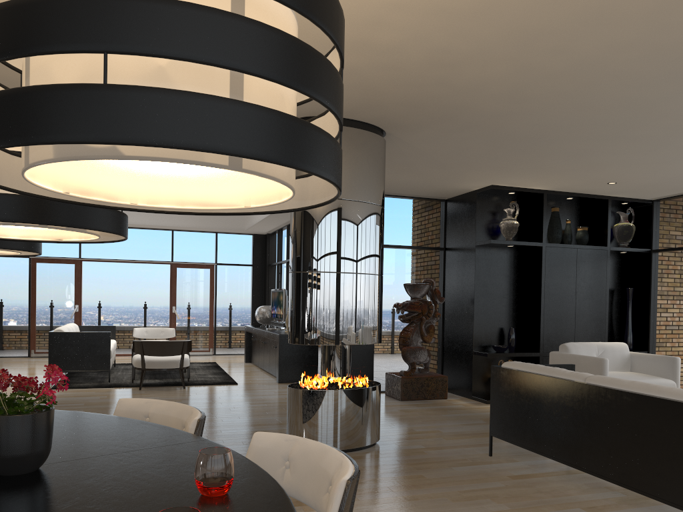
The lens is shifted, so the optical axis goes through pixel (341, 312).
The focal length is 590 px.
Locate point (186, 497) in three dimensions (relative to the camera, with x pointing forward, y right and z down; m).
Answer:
(1.43, -0.38, 0.45)

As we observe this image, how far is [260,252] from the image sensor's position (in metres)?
13.3

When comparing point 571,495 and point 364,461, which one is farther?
point 364,461

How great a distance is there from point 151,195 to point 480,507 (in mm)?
3216

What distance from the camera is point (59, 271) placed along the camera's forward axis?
1199cm

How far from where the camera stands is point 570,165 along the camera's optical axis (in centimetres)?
624

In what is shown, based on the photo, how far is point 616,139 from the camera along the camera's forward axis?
17.2 ft

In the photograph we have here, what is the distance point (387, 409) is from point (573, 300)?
297 cm

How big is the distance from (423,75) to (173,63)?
3452 mm

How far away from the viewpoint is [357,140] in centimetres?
482

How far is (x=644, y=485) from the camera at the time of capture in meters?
3.36

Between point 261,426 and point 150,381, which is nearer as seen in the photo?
point 261,426

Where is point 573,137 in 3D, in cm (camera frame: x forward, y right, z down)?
(520, 205, -154)

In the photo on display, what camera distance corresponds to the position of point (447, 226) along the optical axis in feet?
27.4

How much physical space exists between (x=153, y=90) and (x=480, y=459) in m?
4.55

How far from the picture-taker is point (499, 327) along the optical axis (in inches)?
307

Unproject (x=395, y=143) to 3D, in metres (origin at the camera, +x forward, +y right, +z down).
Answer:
(5.50, 0.51, -1.58)

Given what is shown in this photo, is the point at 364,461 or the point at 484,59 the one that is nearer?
the point at 484,59

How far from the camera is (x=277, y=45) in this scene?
709 millimetres

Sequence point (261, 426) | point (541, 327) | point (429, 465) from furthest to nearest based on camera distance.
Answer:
point (541, 327), point (261, 426), point (429, 465)

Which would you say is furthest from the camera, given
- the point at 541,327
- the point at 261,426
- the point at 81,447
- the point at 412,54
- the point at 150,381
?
the point at 150,381

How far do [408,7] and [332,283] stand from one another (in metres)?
2.26

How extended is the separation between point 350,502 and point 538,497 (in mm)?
2704
